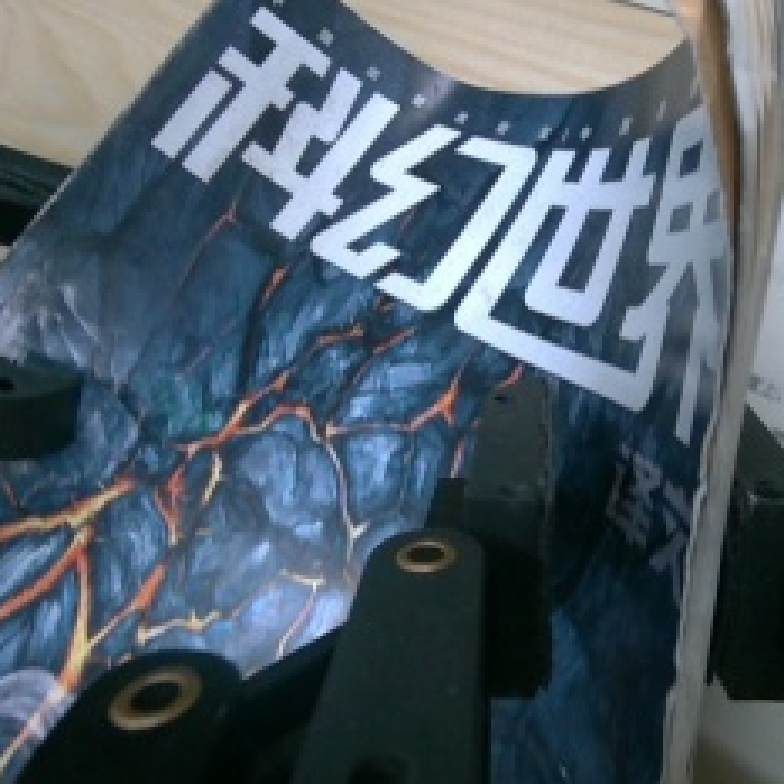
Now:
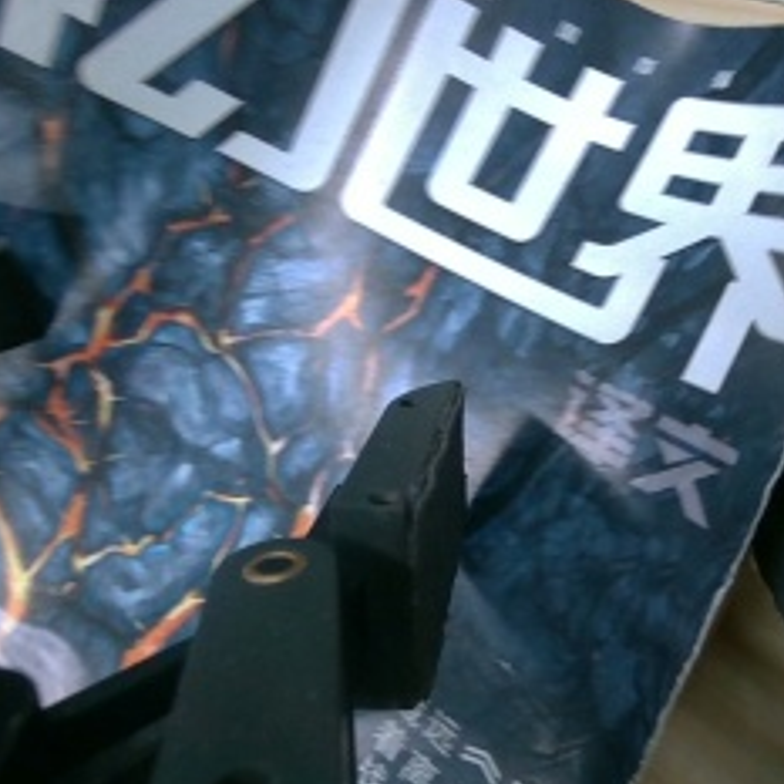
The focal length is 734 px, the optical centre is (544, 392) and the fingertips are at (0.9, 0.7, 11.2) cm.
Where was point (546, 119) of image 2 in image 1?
[608, 206]
